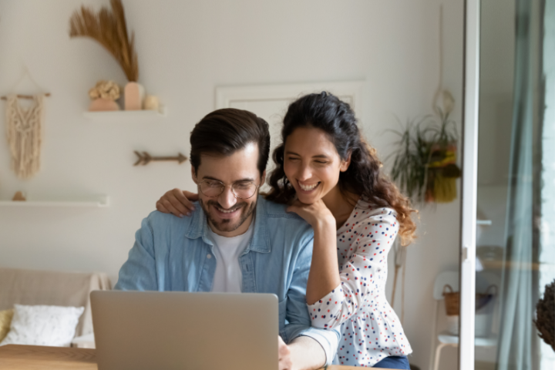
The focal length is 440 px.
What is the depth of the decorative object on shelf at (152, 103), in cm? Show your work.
Edges: (143, 104), (159, 104)
Actual span ~ 11.2 cm
Span in pixels = 159 - 143 = 16 px
Distance from the camera = focal length * actual span / span in pixels = 440 * 11.2 / 16 = 308.0 cm
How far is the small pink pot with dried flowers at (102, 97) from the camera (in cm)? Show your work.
Edges: (88, 93), (120, 93)
Actual span ~ 22.3 cm
Span in pixels = 120 - 88 = 32 px
Distance from the camera = focal length * actual span / span in pixels = 440 * 22.3 / 32 = 306.6 cm
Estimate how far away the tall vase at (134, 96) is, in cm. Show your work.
Edges: (134, 81), (134, 110)
Actual span ~ 19.5 cm
Span in pixels = 110 - 81 = 29 px
Distance from the camera = focal length * actual span / span in pixels = 440 * 19.5 / 29 = 295.9 cm
